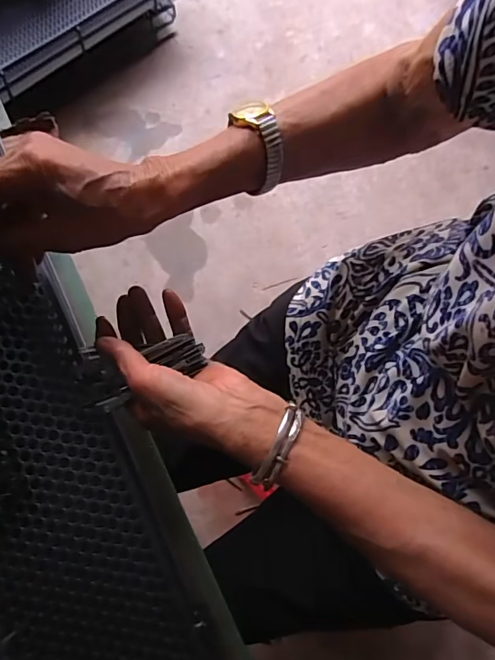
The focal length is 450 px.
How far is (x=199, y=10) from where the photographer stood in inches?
56.81

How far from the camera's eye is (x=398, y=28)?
4.918ft

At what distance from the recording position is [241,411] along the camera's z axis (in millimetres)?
278

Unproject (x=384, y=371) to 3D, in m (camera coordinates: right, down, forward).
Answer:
(0.111, 0.041, 0.385)

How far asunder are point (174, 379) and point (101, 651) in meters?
0.207

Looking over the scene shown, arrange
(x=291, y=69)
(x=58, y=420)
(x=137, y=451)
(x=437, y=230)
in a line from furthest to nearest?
(x=291, y=69)
(x=437, y=230)
(x=137, y=451)
(x=58, y=420)

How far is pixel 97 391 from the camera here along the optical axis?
337 mm

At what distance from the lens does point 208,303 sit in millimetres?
1106

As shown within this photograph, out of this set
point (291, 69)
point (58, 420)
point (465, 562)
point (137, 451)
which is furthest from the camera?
point (291, 69)

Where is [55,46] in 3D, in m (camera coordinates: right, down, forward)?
(-0.457, -0.638, 1.134)

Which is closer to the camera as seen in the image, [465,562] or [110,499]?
[465,562]

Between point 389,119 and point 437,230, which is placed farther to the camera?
point 437,230

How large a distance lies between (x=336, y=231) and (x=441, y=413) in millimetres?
913

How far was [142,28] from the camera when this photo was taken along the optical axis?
131.4 centimetres

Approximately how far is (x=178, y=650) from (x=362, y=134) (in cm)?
42.0

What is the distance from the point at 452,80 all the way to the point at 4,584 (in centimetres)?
43.7

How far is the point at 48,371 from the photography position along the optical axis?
346 mm

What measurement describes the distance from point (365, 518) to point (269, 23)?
152.5 cm

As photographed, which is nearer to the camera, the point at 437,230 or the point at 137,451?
the point at 137,451

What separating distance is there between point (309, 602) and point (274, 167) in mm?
430

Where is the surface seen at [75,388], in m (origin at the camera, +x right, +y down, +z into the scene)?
(-0.138, 0.050, 0.340)

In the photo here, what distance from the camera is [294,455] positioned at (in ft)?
0.890

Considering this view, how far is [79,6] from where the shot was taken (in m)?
1.145
